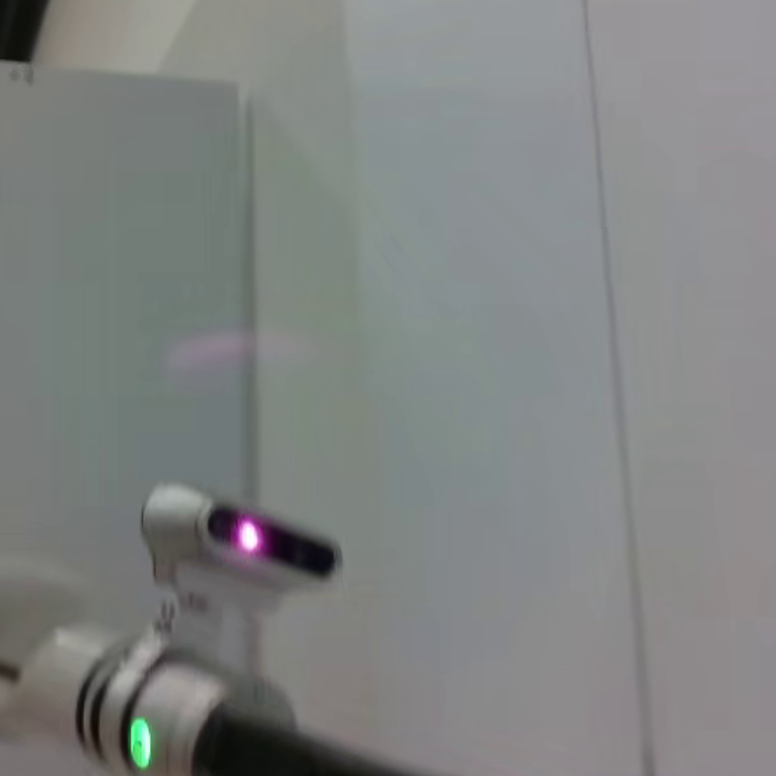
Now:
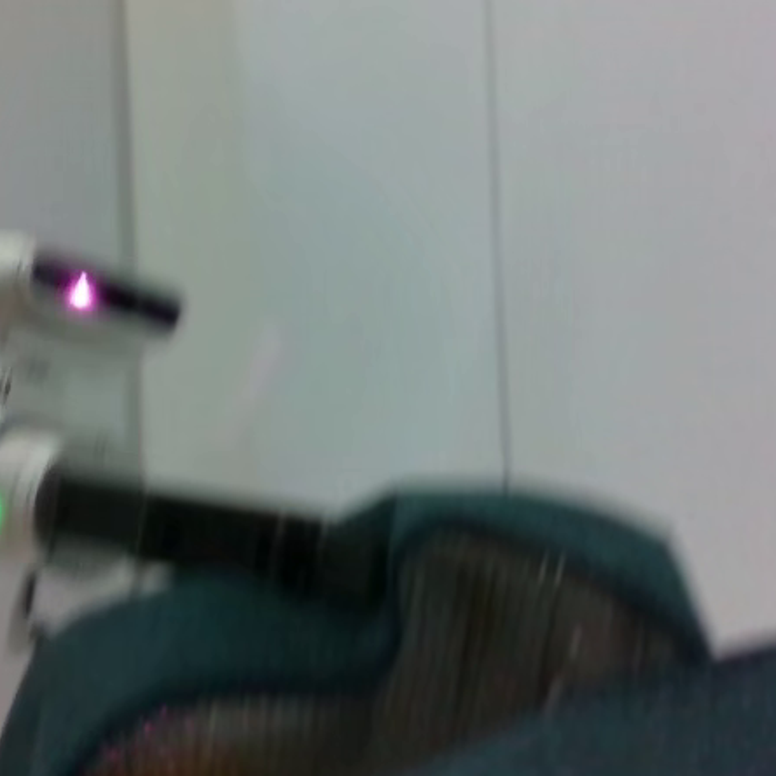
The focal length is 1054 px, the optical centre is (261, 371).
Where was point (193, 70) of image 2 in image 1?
[313, 303]
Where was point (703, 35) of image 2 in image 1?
out of view
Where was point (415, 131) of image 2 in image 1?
[531, 377]
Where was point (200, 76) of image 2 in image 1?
[320, 308]
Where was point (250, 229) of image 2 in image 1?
[365, 457]
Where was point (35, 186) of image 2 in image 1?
[159, 403]
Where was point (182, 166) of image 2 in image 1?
[300, 390]
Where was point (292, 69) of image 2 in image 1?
[410, 309]
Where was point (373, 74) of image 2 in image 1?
[489, 320]
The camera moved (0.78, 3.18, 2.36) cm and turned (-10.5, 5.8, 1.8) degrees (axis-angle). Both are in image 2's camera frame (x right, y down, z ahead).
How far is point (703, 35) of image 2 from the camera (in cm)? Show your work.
Same point in image 1: out of view, so can't triangulate
Estimated depth ≈ 61.1 cm
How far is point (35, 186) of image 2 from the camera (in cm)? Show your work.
Same point in image 1: (159, 403)
Lens distortion: small
Without the rotation = (159, 403) rotated by (10.5, -5.8, -1.8) degrees = (46, 212)
Disparity in y = 212 - 186 = 26 px
Pixels from centre = 212 - 371 = -159 px
Depth = (focal length * move down - pixels from centre * move ahead) / disparity = (1054 * 3.18 - (-159) * 2.36) / 26 = (3351.72 - (-375.24)) / 26 = 3726.96 / 26 = 143.3 cm
